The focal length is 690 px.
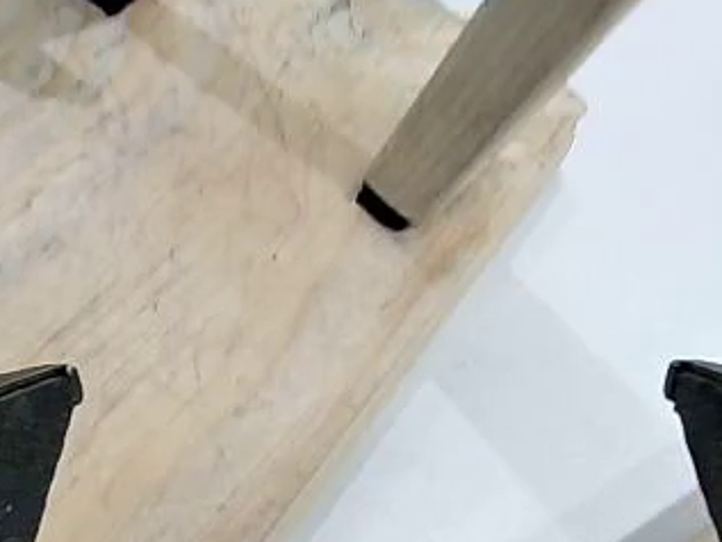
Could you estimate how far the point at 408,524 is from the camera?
15.5cm

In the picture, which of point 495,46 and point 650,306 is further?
point 650,306

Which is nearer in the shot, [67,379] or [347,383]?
[67,379]

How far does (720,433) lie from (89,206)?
0.130 meters

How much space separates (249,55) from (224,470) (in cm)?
10.2

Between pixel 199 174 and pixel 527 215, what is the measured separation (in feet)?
0.304

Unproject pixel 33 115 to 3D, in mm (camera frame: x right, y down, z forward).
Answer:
(-74, -35, 162)

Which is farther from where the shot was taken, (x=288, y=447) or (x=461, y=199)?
(x=461, y=199)

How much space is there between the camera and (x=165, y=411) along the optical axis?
13.4 centimetres

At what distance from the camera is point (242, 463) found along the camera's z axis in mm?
131

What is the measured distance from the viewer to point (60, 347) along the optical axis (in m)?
0.138

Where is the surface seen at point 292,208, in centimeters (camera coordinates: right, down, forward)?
(-1.5, -1.4, 16.0)

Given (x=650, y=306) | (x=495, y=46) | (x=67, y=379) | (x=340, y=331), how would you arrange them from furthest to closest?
(x=650, y=306) > (x=340, y=331) > (x=495, y=46) > (x=67, y=379)

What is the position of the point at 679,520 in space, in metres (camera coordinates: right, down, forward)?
(0.079, 0.062, 0.164)

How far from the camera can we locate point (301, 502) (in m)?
0.130

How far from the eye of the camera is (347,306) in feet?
0.493

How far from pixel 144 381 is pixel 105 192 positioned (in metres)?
0.045

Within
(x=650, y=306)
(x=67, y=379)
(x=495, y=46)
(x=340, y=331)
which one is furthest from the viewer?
(x=650, y=306)

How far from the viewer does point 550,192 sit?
0.670 feet

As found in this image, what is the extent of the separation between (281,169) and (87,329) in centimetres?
5.6

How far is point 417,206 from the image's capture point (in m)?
0.155

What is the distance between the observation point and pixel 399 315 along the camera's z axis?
0.494 ft

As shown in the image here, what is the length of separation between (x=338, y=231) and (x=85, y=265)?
5.4 cm
